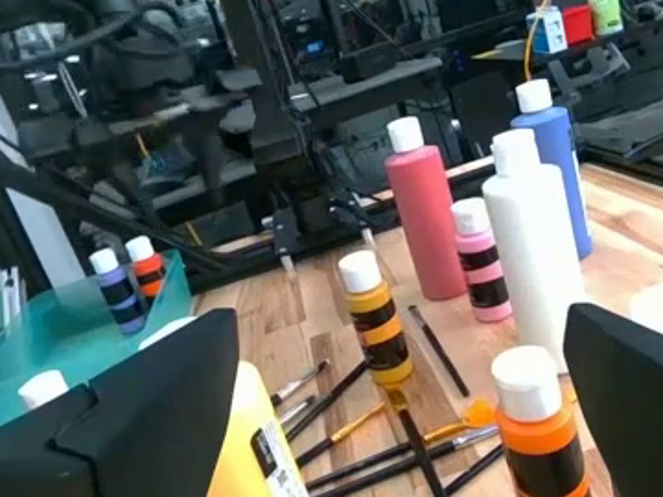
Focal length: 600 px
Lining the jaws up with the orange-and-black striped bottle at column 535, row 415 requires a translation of 2.5 inches to the right and 4.1 inches down.
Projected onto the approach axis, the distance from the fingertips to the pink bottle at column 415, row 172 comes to 15.8 inches.
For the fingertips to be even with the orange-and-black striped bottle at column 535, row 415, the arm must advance 4.3 inches.
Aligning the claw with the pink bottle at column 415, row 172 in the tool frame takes 1.5 inches to the right and 3.2 inches down.
